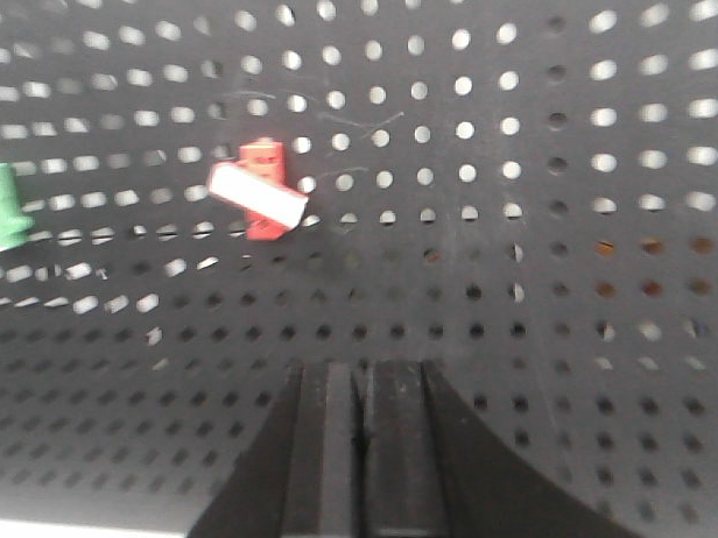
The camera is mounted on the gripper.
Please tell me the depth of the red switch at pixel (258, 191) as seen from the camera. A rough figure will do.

22 cm

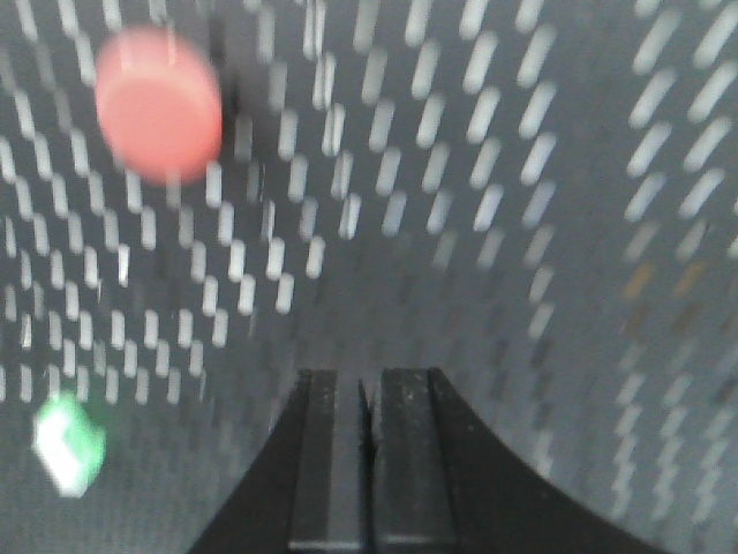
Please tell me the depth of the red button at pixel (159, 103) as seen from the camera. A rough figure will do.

17 cm

